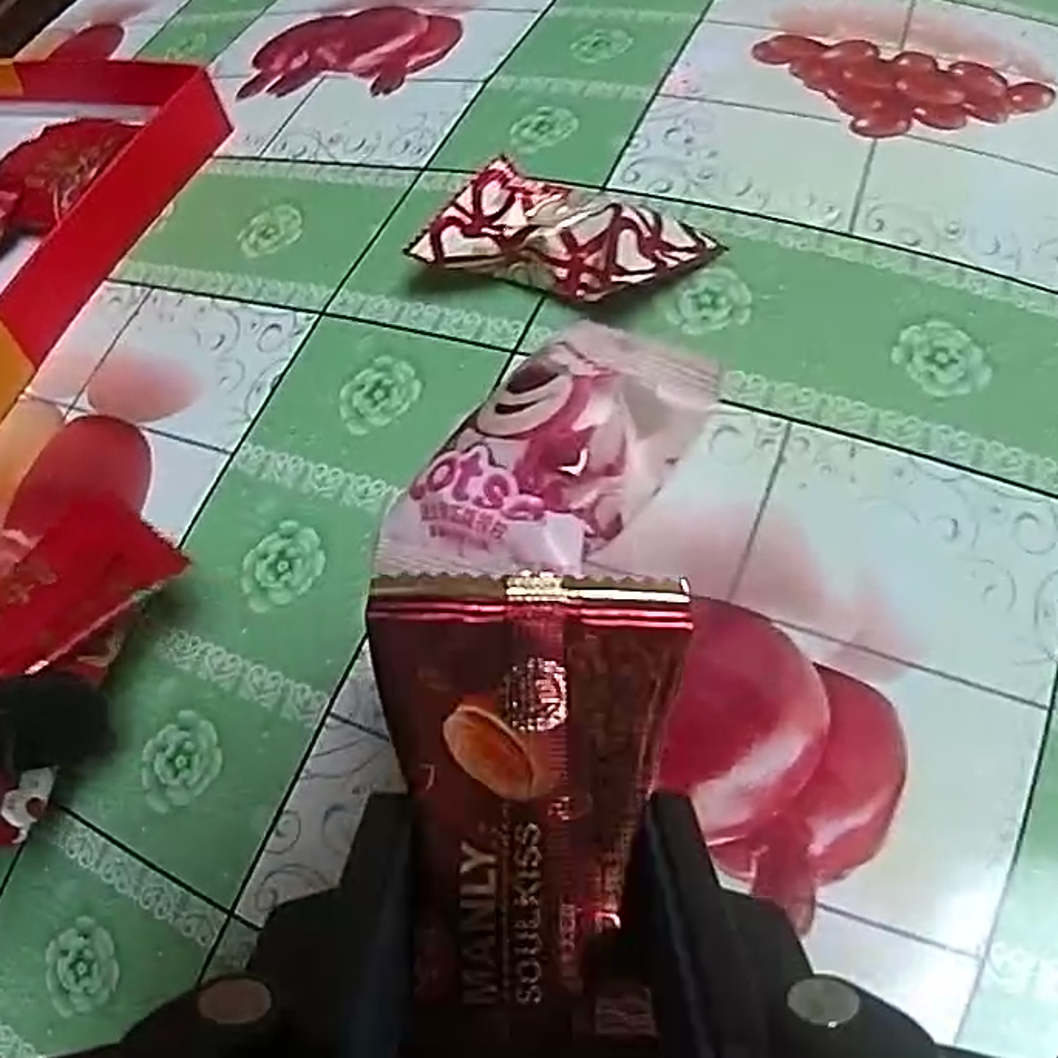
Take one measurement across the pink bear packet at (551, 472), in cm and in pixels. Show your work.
Actual size ≈ 3.8 cm
Edge pixels: (479, 406), (618, 534)
Apparent size = √((618 − 479)² + (534 − 406)²) = 189 px
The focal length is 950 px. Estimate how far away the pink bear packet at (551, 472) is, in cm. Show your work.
Depth = focal length × actual size / apparent size = 950 × 3.8 / 189 = 19.1 cm
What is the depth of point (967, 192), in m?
0.218
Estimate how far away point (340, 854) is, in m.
0.176
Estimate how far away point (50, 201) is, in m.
0.272
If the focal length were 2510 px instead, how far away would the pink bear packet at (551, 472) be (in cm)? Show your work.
Depth = focal length × actual size / apparent size = 2510 × 3.8 / 189 = 50.5 cm
